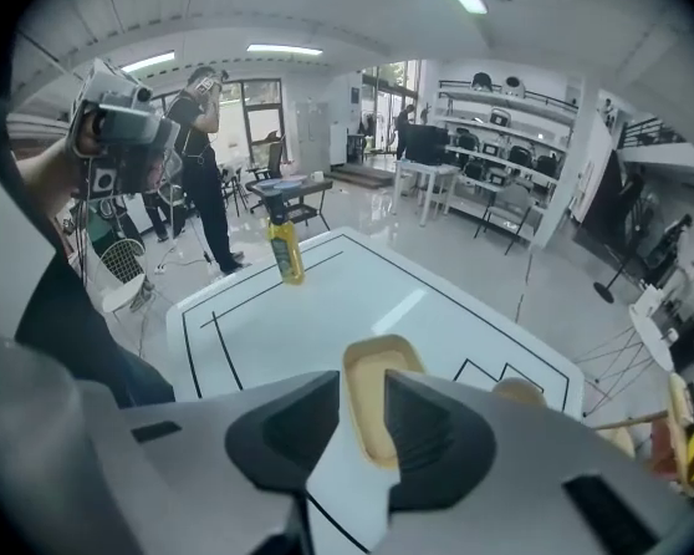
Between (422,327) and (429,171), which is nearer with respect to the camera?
(422,327)

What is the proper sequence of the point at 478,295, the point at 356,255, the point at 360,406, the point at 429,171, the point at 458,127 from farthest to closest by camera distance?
the point at 458,127 > the point at 429,171 > the point at 478,295 > the point at 356,255 > the point at 360,406

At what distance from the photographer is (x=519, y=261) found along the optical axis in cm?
174.3

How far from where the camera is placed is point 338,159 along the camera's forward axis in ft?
14.890

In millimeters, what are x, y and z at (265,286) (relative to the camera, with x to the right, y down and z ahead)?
(-198, 23, 437)

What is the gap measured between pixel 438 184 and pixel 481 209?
2.972 ft

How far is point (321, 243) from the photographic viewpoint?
0.571m

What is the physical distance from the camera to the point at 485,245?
2005mm

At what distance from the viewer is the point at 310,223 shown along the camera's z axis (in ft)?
8.346

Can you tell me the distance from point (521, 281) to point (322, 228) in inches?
96.44

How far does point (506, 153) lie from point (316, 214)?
2.736m

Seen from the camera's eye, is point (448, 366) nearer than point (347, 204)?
Yes

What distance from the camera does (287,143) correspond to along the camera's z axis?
12.768 ft

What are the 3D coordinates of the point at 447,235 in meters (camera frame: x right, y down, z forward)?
(1.289, -0.542, 2.190)

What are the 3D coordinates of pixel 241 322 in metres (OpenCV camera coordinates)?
(-0.219, 0.094, 0.360)

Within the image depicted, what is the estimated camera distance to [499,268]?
1.681 meters

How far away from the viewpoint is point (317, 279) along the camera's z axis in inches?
17.79

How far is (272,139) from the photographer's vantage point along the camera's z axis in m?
2.545

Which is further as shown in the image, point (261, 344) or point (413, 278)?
point (413, 278)

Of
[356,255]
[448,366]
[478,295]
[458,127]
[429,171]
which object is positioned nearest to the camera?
[448,366]

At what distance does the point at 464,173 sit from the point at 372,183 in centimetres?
188.8

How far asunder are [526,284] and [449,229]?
122.1 cm

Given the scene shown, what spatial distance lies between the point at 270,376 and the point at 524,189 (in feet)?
9.686
